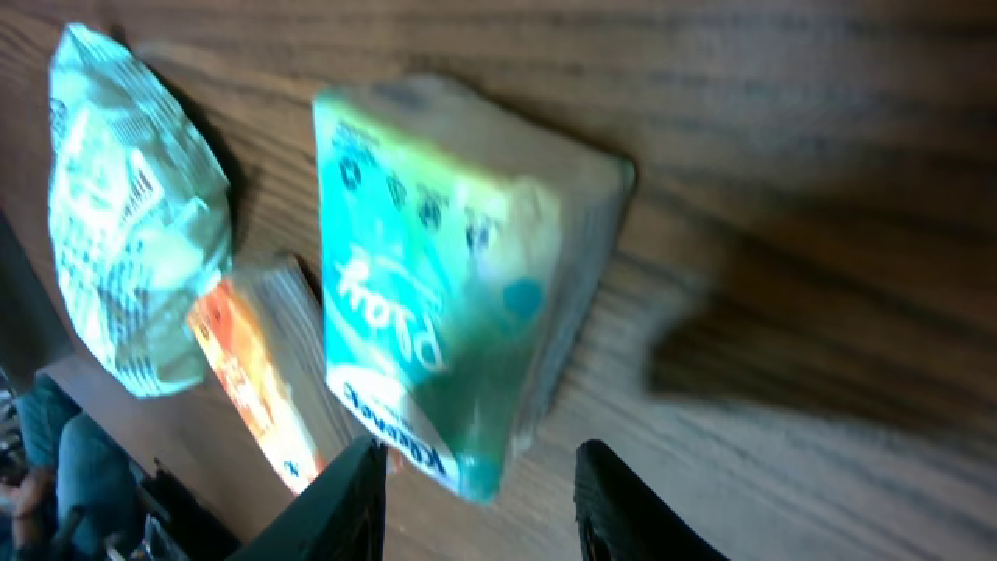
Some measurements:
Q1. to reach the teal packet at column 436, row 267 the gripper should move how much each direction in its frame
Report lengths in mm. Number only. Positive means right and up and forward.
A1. [-8, 42, -4]

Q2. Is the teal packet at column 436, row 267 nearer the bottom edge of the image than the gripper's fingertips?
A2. no

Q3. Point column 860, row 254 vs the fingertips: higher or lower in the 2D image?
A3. higher

